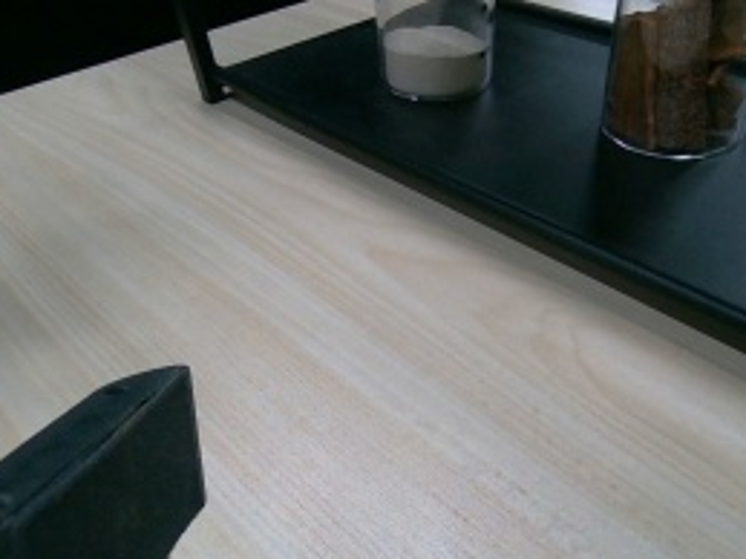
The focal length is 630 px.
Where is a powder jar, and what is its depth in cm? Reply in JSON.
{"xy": [436, 44], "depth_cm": 29.8}
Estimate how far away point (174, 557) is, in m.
0.157
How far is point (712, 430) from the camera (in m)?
0.181
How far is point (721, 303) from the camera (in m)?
0.196
